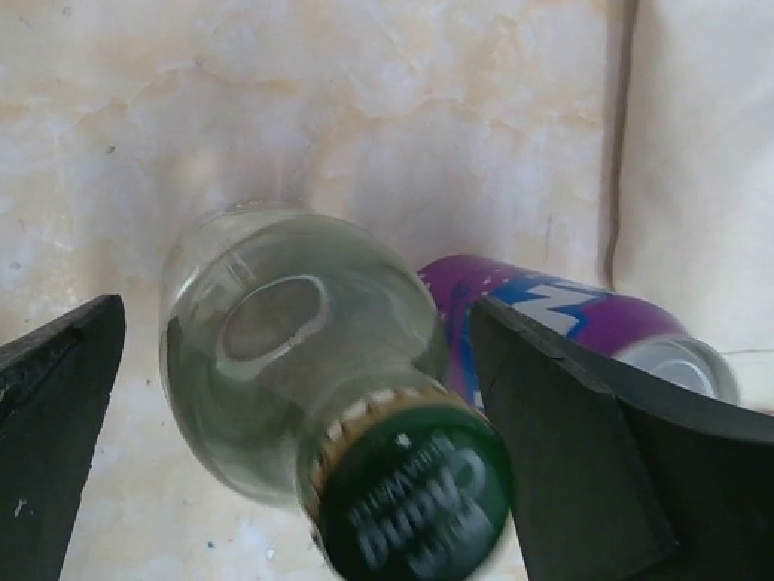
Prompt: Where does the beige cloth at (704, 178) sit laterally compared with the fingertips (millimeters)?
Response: right by 168 millimeters

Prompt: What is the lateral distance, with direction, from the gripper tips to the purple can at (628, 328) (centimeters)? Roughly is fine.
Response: right by 9 centimeters

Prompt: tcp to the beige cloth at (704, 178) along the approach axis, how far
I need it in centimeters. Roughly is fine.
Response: 9 centimeters

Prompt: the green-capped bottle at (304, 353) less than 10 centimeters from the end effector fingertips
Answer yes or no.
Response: yes

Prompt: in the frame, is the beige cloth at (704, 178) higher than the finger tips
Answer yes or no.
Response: yes

